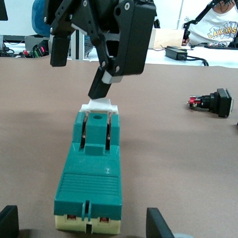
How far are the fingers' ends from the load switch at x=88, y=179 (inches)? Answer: That's about 1.4 in.
